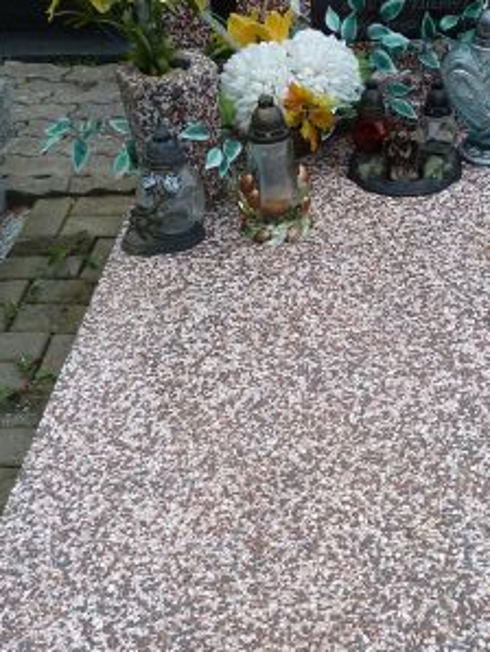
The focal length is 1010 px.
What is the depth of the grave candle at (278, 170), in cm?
182.7
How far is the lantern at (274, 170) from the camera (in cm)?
182.7
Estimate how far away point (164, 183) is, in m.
1.848
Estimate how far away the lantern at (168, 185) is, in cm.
190.8
